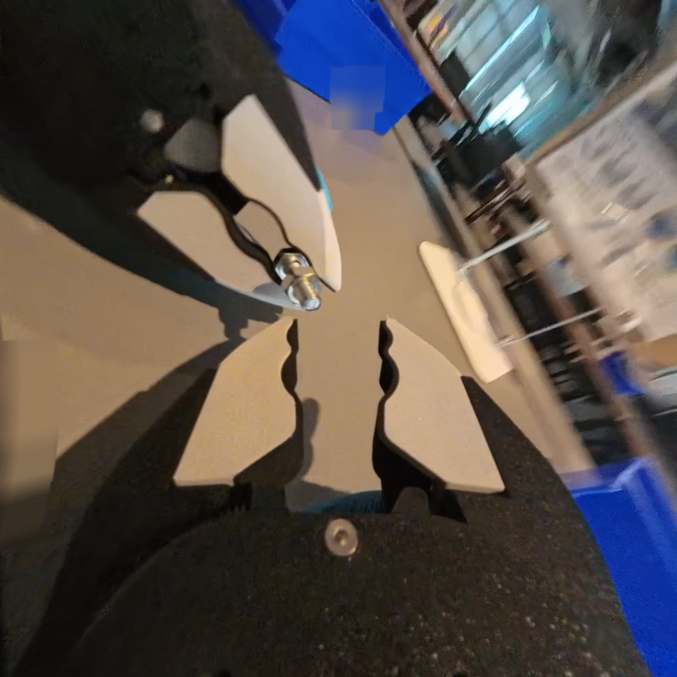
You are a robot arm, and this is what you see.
Distance of the surface at (666, 1) from the lens? Round it. Spell it out.
Answer: three hundred one centimetres
From this vantage point, how far off is the surface at (444, 88)? Round it. Spell it out.
Answer: two hundred thirty centimetres
So how far away from us is the surface at (555, 62) in this picture? Round it. Spell it out.
Answer: four hundred ninety centimetres
Depth of the surface at (235, 91) from the viewer? Round it. Spell it out.
Answer: ten centimetres
Based on this photo, what's the distance between the surface at (531, 12) and the surface at (97, 420)? Round it. Spell it out.
Answer: seven hundred ninety-nine centimetres
does the surface at (97, 420) sit closer to the lens than the surface at (531, 12) does
Answer: yes
